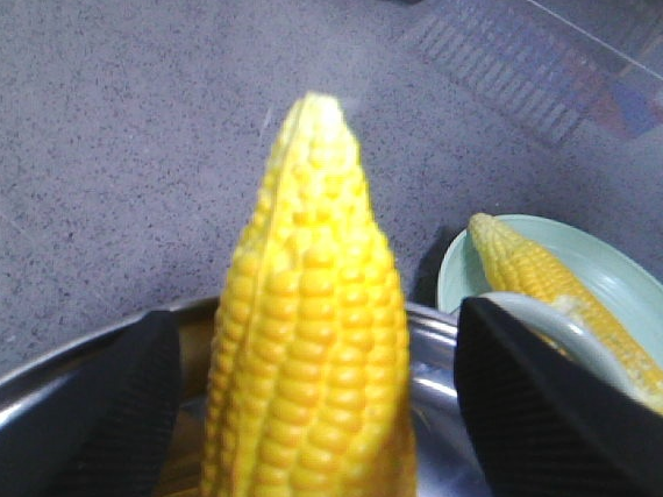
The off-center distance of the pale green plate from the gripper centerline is 21.2 centimetres to the right.
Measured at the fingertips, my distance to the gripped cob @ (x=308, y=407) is 2.4 centimetres.
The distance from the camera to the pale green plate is 36.2 centimetres.
